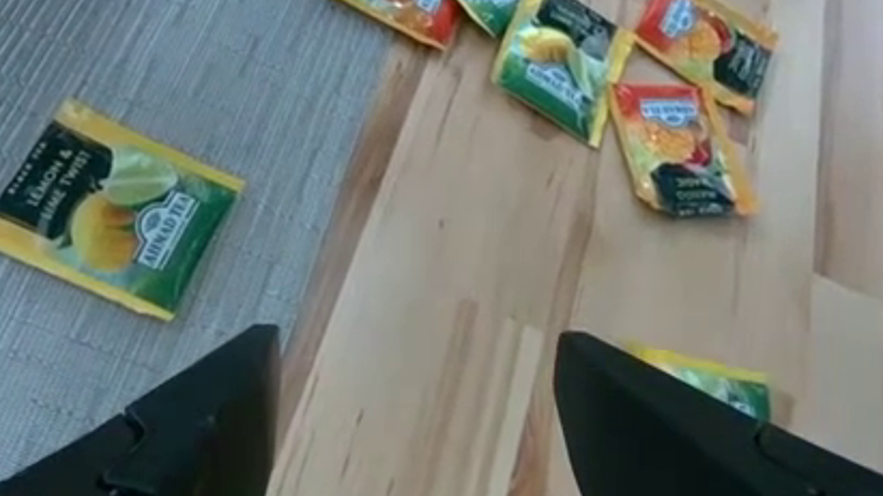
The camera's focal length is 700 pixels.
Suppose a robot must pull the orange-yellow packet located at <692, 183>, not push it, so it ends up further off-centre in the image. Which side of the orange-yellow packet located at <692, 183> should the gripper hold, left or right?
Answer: Right
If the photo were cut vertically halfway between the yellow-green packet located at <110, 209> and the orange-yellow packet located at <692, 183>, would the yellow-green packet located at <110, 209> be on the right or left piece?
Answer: Left
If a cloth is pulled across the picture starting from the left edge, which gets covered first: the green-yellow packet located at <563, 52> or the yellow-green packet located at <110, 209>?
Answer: The yellow-green packet
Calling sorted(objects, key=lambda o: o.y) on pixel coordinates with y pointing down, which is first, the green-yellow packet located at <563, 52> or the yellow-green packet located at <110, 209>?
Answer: The green-yellow packet
